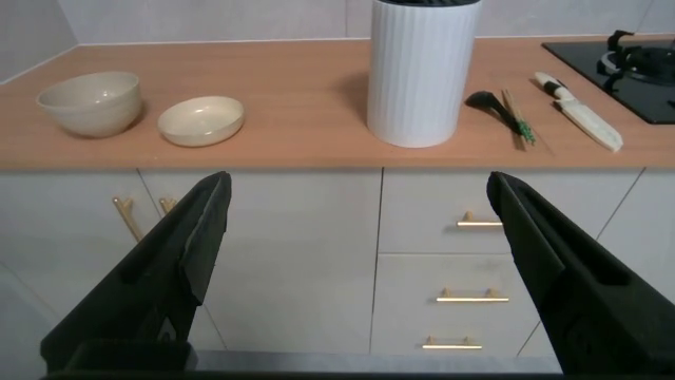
Which would the camera see as farther away: the drawers seen at (463, 221) or the spot at pixel (358, 286)?
Options: the drawers seen at (463, 221) | the spot at pixel (358, 286)
the spot at pixel (358, 286)
How far is the spot at pixel (649, 88) from me, looking through this camera?
Options: 15.4 inches | 24.9 inches
24.9 inches
Not the pixel distance, the real one: how far is the drawers seen at (463, 221) from the spot at pixel (104, 250)?
Options: 8.6 inches | 46.8 inches | 15.1 inches | 26.6 inches
26.6 inches
Judging from the image, how far is the spot at pixel (649, 88) from the spot at pixel (510, 20)?
Options: 6.7 inches | 14.3 inches
14.3 inches
